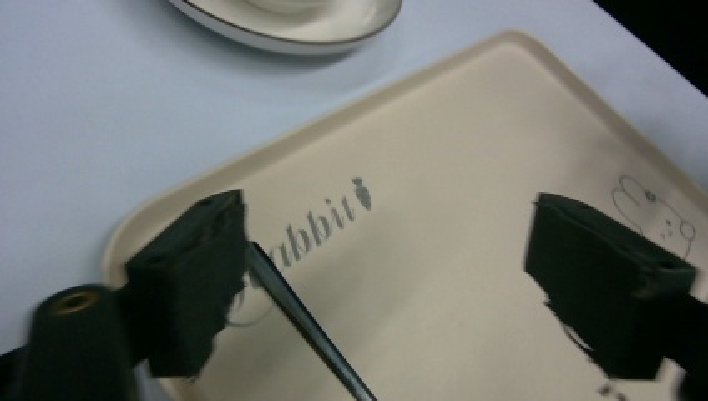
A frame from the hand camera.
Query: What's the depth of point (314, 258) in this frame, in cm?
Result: 17.6 cm
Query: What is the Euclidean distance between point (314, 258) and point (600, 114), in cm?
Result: 29.6 cm
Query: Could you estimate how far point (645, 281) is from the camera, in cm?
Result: 6.3 cm
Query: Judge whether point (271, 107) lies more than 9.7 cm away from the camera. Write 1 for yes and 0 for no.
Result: 1
